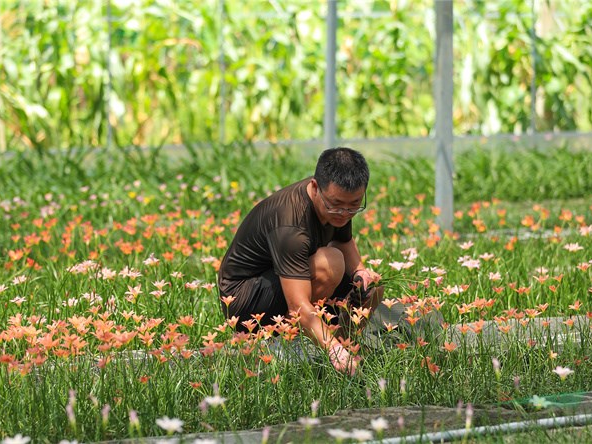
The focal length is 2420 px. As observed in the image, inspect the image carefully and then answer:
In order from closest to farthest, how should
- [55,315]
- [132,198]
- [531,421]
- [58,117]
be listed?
[531,421], [55,315], [132,198], [58,117]

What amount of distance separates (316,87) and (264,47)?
2.13 ft

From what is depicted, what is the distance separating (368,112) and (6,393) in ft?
52.5

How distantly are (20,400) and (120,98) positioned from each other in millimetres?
14780

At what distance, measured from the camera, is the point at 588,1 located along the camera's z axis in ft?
79.4

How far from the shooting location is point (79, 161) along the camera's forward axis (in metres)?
18.9

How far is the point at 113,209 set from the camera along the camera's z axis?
16.4 m

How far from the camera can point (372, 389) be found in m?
7.76

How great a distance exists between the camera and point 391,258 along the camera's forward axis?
1205 centimetres

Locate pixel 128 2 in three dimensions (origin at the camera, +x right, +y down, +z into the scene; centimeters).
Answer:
(-154, -202, 2227)

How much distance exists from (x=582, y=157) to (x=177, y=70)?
395cm

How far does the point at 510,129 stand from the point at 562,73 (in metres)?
0.75

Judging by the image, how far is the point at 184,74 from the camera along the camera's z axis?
22.4 metres

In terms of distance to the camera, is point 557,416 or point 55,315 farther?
point 55,315

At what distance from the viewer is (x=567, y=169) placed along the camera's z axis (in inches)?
796

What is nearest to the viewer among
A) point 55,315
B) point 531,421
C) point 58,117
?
point 531,421

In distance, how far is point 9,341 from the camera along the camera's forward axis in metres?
8.91

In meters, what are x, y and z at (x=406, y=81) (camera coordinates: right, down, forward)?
(1.06, -1.34, 23.19)

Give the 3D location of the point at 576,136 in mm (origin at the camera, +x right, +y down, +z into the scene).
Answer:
(2685, -818, 23202)

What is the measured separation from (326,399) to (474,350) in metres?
1.37

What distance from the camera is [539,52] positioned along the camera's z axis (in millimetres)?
23374

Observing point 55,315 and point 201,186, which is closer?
point 55,315

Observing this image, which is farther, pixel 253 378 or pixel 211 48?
pixel 211 48
